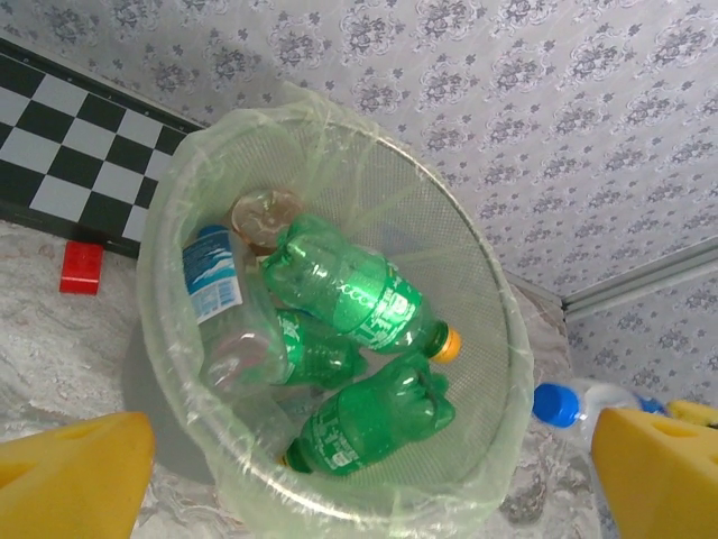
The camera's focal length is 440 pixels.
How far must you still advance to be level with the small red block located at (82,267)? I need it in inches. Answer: 12 in.
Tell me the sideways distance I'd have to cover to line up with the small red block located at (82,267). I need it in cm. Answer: Left 28 cm.
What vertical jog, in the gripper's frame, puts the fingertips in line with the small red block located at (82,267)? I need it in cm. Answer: Down 11 cm.
